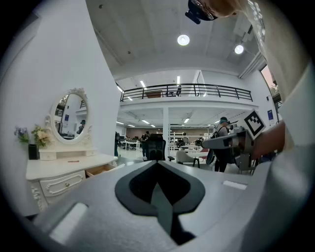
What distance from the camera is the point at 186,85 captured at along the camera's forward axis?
353.3 centimetres

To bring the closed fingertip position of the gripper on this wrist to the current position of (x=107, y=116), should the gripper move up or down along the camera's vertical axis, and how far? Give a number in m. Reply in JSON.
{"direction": "up", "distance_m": 0.216}

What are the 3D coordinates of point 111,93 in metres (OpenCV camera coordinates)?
(-0.961, -0.651, 1.316)

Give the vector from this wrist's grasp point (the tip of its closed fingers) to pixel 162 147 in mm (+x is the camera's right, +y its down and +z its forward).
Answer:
(108, 542, 1745)

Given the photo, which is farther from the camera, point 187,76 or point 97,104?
point 187,76

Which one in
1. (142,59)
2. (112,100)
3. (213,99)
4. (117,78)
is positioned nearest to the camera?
(112,100)

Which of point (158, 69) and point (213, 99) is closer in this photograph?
point (213, 99)

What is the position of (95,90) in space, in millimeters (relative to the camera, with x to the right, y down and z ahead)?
(-1015, -554, 934)

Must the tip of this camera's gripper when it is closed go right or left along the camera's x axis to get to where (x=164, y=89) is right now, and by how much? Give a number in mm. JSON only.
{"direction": "right", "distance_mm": 379}

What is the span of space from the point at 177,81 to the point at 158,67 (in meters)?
2.091

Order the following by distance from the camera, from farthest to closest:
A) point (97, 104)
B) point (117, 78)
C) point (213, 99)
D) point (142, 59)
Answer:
point (117, 78) > point (142, 59) > point (213, 99) > point (97, 104)

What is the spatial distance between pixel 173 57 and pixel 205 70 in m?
1.965

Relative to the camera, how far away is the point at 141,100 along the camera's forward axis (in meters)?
3.479

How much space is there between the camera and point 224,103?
9.054 ft

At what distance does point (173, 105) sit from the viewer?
3.165m

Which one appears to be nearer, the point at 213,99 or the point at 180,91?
the point at 213,99

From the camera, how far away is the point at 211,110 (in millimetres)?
3313

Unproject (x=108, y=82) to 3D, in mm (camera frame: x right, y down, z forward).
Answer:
(-978, -846, 1202)

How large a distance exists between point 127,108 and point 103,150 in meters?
2.925

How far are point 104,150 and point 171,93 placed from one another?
11.656 feet

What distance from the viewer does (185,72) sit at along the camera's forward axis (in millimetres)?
4382

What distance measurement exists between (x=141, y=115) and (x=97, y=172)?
4.559m

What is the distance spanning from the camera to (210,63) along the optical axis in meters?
2.893

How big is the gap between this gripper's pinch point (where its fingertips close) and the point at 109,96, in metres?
1.649

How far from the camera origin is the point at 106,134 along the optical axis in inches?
48.59

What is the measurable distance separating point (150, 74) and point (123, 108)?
324.5 cm

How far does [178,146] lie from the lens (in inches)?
116.75
